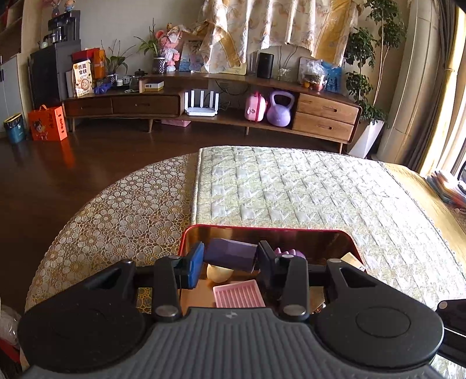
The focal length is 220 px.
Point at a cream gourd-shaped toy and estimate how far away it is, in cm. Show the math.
Position in the image: (219, 273)
Opposite edges: (206, 272), (230, 277)
Size in the image = √((230 - 206)² + (277 - 272)²) = 25 px
Actual size ≈ 2.5 cm
Depth = focal length × actual size / size in the image = 220 × 2.5 / 25 = 22.0 cm
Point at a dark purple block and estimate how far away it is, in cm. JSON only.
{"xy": [230, 253], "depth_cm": 14.8}
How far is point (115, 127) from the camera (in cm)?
167.8
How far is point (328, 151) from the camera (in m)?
1.581
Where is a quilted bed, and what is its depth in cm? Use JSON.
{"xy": [291, 186], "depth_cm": 38.8}
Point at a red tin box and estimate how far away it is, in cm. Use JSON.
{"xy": [262, 231], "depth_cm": 21.7}
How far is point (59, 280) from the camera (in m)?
0.193
